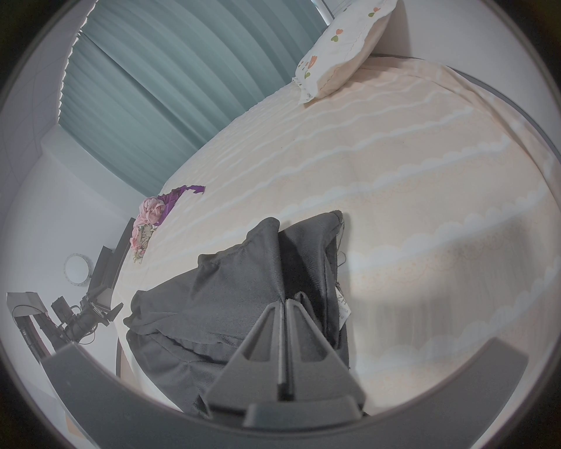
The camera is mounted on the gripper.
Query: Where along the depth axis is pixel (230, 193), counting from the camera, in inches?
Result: 11.9 in.
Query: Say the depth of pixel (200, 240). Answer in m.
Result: 0.276 m.
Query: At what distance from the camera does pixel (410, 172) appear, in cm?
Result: 12.1 cm.
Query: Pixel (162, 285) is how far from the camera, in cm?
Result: 24.9 cm.
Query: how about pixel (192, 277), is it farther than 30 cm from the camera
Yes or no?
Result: No.
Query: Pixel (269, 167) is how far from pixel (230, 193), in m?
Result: 0.098 m.
